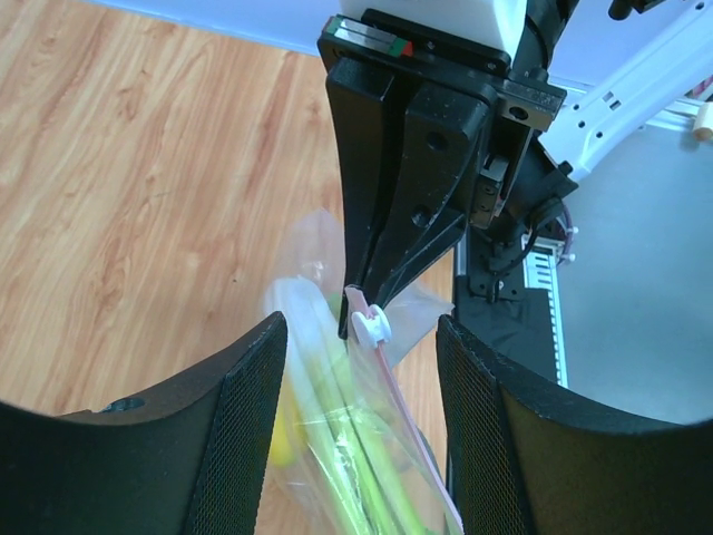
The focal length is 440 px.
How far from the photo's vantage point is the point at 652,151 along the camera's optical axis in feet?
2.210

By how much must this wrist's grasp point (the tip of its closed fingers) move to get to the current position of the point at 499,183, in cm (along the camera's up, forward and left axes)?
(5.4, 2.0, -5.4)

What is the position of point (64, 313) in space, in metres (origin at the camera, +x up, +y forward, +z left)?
(-0.042, 0.422, 0.295)

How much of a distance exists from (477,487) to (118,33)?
70.6 centimetres

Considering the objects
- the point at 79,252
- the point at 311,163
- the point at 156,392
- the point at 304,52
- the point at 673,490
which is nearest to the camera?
the point at 673,490

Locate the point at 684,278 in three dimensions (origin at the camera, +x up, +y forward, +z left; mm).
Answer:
(-10, 579, -432)

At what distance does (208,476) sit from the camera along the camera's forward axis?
0.252ft

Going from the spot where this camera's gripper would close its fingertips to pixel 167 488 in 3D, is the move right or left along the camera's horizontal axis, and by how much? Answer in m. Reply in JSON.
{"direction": "left", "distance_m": 0.027}

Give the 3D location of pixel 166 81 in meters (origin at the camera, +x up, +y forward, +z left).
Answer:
(0.246, 0.562, 0.258)

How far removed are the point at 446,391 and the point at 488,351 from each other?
2.6 cm

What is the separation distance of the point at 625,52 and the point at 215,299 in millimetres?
691

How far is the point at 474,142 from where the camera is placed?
0.126 metres

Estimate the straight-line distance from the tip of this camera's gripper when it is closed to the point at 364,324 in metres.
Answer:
0.032

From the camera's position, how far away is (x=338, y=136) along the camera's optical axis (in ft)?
0.493

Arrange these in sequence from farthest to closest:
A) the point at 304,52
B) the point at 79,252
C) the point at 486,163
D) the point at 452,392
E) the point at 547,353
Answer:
1. the point at 304,52
2. the point at 547,353
3. the point at 79,252
4. the point at 486,163
5. the point at 452,392

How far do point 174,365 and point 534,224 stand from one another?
0.389 metres

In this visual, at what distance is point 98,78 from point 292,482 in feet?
1.755

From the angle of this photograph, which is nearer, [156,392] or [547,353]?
[156,392]

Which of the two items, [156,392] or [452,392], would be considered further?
[452,392]

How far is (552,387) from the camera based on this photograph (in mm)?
89

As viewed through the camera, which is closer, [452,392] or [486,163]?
[452,392]

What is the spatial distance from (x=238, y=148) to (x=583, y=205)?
468 mm

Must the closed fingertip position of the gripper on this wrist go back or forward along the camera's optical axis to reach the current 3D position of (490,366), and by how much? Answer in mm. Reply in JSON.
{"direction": "back", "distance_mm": 49}

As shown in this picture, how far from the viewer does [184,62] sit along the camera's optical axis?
0.581 m

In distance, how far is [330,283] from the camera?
482 mm

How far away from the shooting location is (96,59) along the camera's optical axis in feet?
1.825

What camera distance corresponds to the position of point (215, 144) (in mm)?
536
